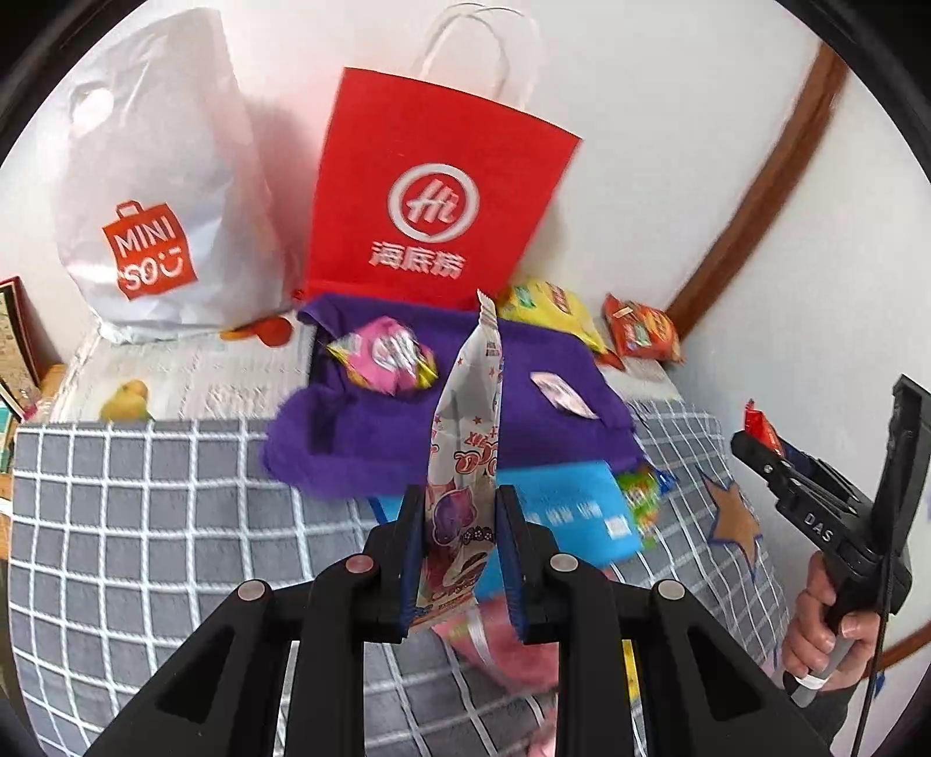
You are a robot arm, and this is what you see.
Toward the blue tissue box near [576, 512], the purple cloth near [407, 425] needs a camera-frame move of 130 mm right, 59 mm down and 75 mm back.
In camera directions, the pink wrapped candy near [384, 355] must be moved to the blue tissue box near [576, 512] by 143 mm right, 116 mm down and 35 mm back.
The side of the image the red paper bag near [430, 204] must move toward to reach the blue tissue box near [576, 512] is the right.
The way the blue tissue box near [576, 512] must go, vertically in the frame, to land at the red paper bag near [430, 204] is up.
